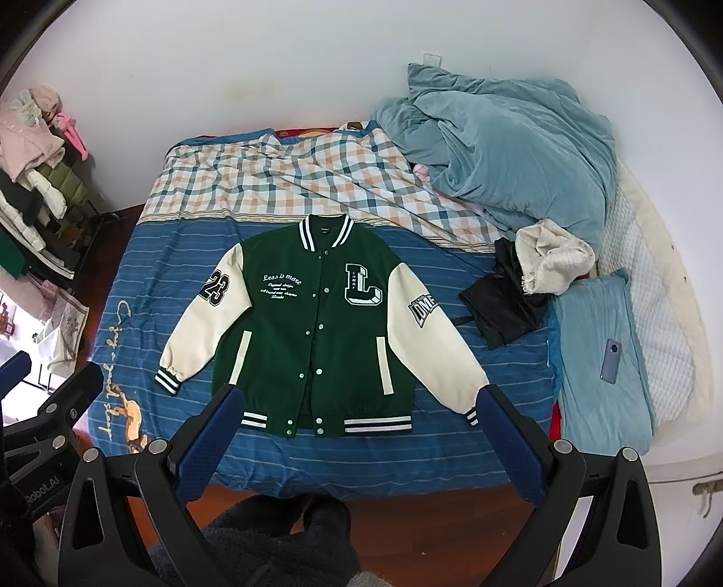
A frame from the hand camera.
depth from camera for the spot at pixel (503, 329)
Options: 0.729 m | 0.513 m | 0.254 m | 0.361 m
0.729 m

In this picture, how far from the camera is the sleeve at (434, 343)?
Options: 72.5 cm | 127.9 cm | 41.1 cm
72.5 cm

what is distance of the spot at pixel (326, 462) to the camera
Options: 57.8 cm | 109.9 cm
57.8 cm

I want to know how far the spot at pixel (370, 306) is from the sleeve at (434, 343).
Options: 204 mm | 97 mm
204 mm

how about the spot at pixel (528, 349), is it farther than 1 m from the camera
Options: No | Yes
No

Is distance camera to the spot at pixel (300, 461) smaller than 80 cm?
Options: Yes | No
Yes

